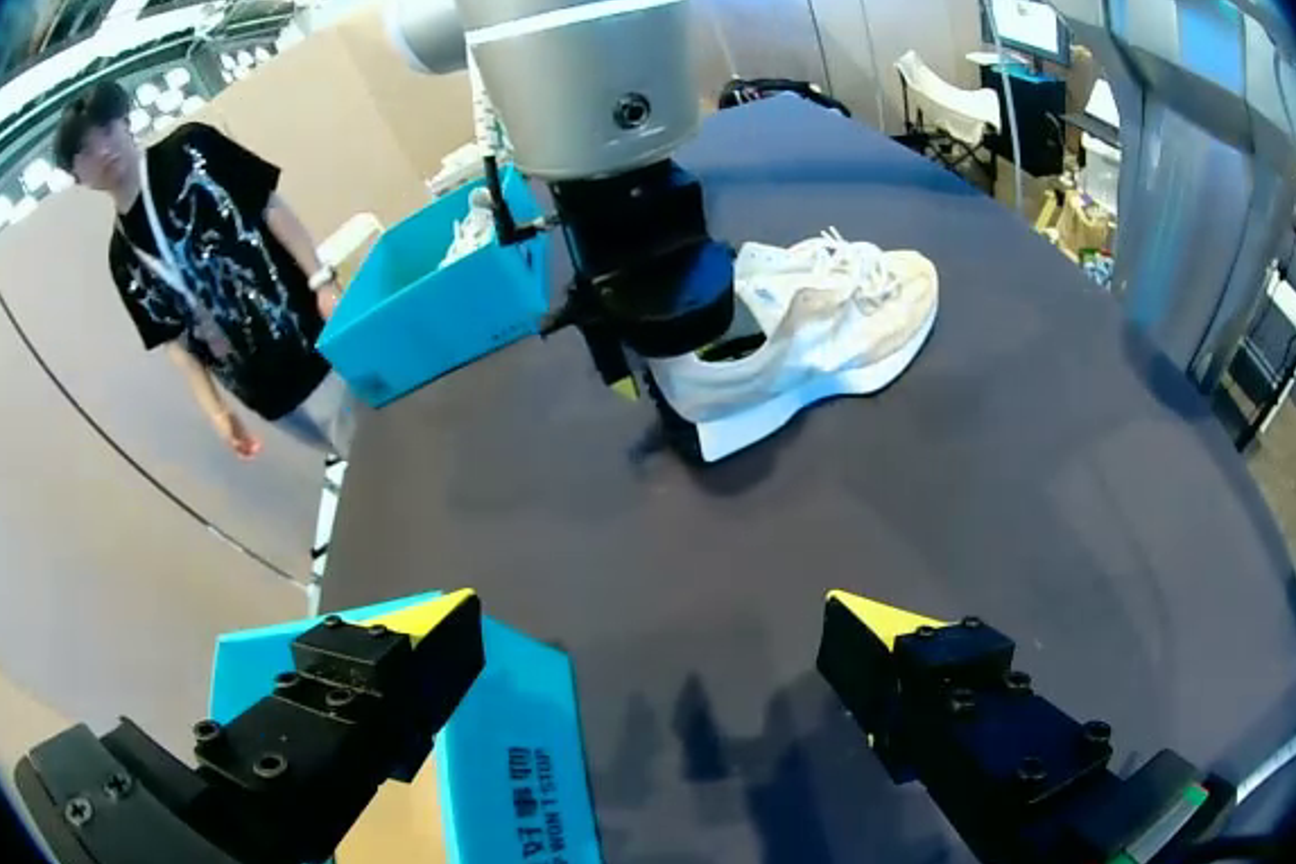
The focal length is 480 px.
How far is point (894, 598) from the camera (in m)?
0.275
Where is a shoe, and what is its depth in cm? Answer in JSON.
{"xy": [842, 310], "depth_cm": 33.4}
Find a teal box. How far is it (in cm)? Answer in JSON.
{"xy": [410, 322], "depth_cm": 54.2}
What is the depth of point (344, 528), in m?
0.495
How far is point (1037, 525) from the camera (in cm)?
25.9
